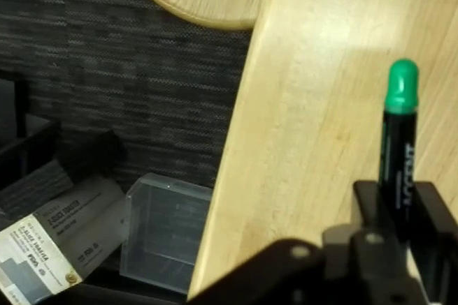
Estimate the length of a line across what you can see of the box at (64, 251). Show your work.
Physical span ≈ 20.0 cm
Endpoints: (39, 209), (82, 280)
Span in pixels = √((82 − 39)² + (280 − 209)²) = 83 px
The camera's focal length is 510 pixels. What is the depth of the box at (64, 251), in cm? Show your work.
Depth = focal length × physical span / span in pixels = 510 × 20.0 / 83 = 122.9 cm
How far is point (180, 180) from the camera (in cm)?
149.2
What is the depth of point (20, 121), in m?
1.461
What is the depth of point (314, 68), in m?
0.295
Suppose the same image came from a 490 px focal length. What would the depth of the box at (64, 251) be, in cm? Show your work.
Depth = focal length × physical span / span in pixels = 490 × 20.0 / 83 = 118.1 cm
